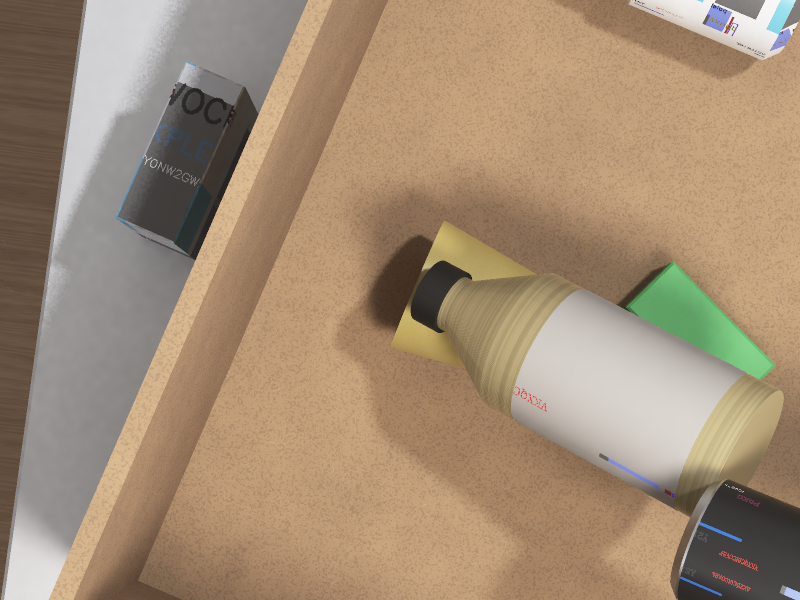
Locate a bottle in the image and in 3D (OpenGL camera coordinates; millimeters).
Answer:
(603, 381), at (85, -34, -853)

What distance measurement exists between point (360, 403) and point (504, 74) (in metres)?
0.176

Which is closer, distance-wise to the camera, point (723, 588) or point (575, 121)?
point (723, 588)

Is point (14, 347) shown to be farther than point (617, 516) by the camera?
Yes

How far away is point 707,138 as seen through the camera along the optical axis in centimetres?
100.2

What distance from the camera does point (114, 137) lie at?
100.6cm

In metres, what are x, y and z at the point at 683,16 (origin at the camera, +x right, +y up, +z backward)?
(0.133, 0.133, -0.957)

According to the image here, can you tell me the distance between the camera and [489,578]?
0.989 meters

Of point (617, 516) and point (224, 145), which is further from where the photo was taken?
point (617, 516)

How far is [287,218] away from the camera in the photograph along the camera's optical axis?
38.15 inches

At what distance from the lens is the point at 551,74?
39.54 inches

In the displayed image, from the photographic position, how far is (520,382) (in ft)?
2.852

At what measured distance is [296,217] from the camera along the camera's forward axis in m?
1.000

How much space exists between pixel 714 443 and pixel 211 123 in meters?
0.264

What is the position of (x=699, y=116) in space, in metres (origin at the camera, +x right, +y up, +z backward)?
(0.147, 0.090, -1.003)

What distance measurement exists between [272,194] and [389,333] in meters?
0.154

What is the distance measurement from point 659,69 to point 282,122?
276 mm

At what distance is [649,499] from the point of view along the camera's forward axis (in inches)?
39.03
